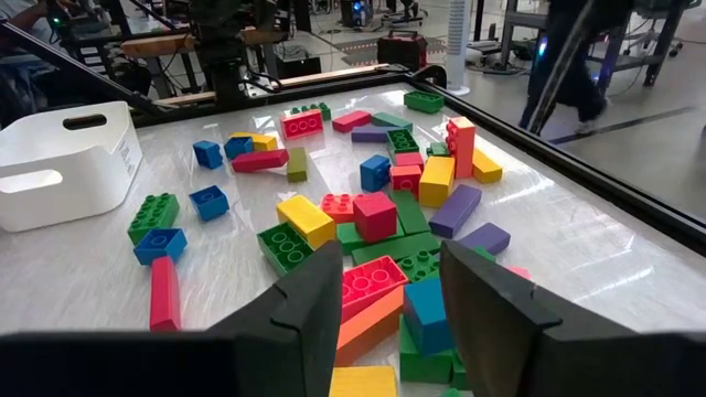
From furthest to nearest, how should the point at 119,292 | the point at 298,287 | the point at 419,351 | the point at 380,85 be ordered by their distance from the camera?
the point at 380,85 > the point at 119,292 > the point at 419,351 > the point at 298,287

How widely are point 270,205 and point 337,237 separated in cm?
10.1

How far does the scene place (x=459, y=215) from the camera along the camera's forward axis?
13.00 inches

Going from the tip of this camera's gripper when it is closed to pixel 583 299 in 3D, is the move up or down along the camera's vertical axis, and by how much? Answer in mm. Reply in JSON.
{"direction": "down", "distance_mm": 54}

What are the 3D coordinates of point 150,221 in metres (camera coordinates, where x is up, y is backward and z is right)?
(-0.022, -0.360, -0.204)

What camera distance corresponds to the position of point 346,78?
0.775 metres

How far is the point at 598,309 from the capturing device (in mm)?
251

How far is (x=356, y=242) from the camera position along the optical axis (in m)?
0.314

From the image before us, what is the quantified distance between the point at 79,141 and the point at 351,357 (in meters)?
0.581

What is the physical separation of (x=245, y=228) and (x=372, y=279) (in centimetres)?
15.4

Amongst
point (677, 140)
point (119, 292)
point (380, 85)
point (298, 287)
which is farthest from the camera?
point (677, 140)

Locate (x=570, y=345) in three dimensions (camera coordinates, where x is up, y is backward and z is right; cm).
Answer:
(-2.1, -5.2, 3.2)

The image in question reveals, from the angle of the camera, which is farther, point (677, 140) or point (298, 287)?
point (677, 140)

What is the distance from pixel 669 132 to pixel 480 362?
120.92 inches

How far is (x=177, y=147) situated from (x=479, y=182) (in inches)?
16.98

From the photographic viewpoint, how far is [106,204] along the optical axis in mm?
405

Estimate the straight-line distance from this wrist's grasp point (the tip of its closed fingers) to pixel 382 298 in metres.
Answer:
0.148

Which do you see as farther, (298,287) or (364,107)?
(364,107)

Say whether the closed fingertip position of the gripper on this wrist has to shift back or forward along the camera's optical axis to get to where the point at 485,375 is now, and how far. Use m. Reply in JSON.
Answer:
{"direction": "back", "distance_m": 0.032}

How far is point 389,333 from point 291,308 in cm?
19.7

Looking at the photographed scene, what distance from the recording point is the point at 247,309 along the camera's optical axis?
6.5 cm

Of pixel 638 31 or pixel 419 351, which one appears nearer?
pixel 419 351

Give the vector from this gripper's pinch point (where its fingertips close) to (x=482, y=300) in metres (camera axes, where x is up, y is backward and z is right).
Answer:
(-0.003, 0.032, 0.018)

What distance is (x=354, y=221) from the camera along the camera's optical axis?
0.330 metres

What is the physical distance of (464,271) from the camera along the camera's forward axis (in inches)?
3.38

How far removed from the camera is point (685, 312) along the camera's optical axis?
244mm

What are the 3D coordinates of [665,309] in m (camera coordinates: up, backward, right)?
(-0.077, -0.247, 0.218)
